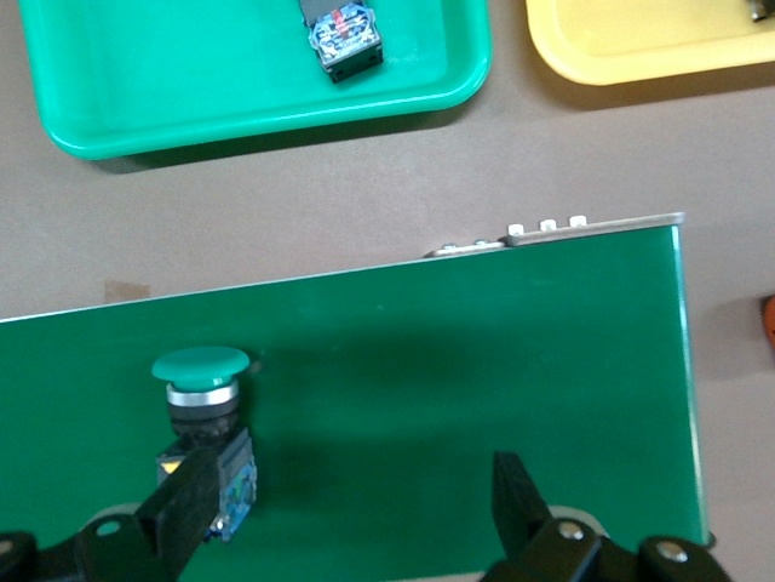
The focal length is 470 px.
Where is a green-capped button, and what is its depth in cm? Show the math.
Location: (197, 369)
Edge pixels: (151, 369), (244, 369)
Size in pixels = 244 - 151 = 93 px
Real size ≈ 4.1 cm
Depth = focal length * real size / size in pixels = 470 * 4.1 / 93 = 20.7 cm
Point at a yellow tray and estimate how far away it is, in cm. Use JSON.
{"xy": [593, 41], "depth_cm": 26.4}
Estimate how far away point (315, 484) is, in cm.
22.0
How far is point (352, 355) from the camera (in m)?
0.215
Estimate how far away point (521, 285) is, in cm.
21.0
